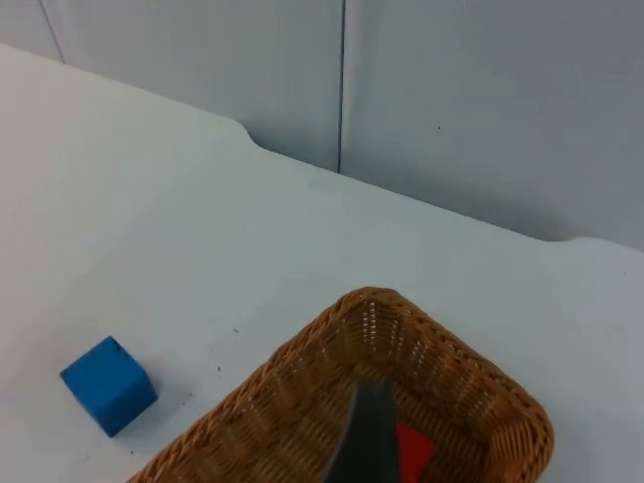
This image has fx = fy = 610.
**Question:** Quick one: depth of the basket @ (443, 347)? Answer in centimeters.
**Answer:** 48.6 cm

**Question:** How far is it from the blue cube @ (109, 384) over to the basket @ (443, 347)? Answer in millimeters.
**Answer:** 264 mm

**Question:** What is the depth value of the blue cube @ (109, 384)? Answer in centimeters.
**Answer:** 48.3 cm

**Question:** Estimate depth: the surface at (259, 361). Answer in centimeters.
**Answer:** 55.0 cm

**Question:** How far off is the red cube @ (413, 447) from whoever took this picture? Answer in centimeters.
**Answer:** 43.8 cm

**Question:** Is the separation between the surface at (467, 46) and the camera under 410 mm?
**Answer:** no

